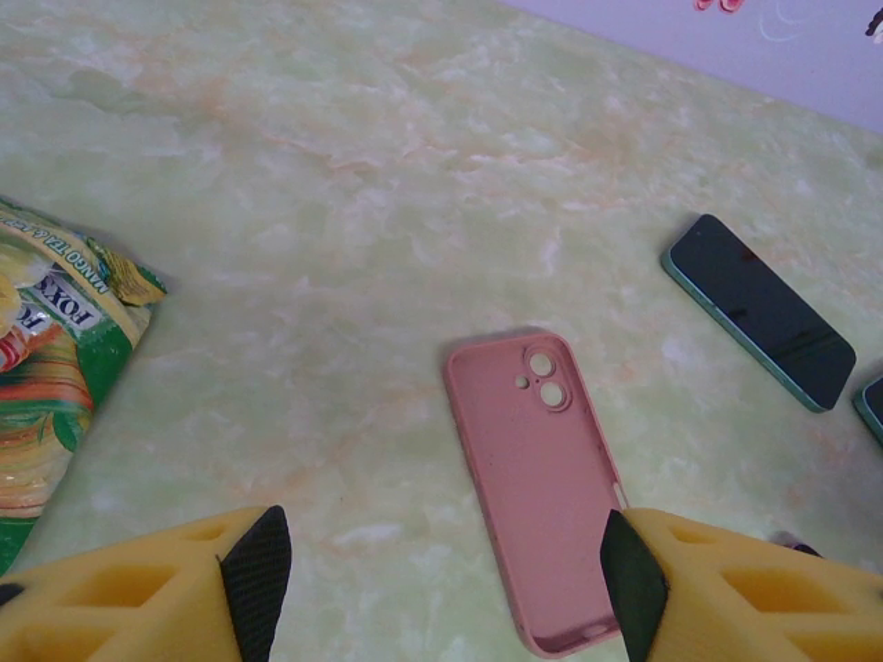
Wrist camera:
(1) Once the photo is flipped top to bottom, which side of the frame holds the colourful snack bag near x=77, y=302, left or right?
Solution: left
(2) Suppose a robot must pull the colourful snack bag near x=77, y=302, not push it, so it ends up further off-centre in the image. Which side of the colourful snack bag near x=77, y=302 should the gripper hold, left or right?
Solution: left
